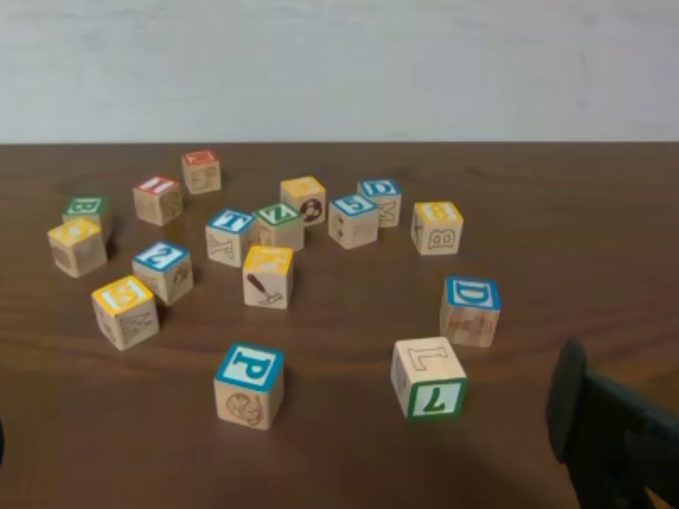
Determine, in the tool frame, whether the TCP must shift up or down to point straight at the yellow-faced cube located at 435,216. Move the gripper down.
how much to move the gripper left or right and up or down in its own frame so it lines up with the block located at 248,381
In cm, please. Go 1.1 cm left and 11.7 cm down.
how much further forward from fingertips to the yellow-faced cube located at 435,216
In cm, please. It's 31.4 cm.
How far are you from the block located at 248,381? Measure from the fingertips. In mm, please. 192 mm in a straight line.
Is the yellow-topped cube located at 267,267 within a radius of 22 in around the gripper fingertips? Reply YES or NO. YES.
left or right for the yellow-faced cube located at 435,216 From what I can see, right.
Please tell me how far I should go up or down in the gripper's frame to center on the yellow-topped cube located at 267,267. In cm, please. Move the gripper 10.4 cm down.
